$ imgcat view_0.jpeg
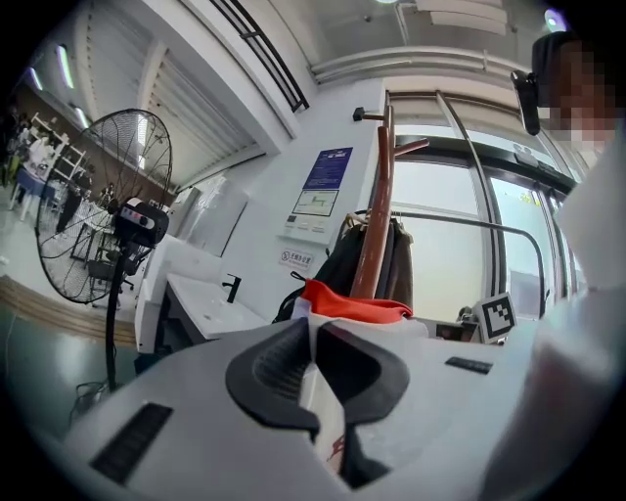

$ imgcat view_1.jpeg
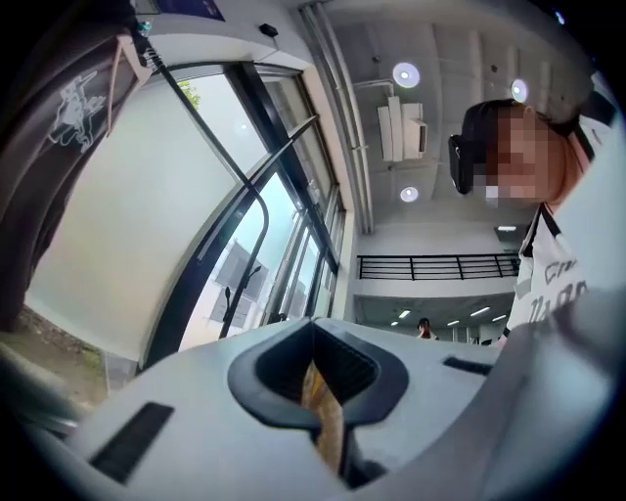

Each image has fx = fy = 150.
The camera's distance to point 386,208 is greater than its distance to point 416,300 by 189.4 centimeters.
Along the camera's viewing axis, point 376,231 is 497.3 centimeters out.
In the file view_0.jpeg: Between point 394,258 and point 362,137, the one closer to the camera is point 394,258.
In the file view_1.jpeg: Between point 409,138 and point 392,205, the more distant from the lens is point 392,205.
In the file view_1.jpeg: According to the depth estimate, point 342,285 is 299.9 centimeters from the camera.
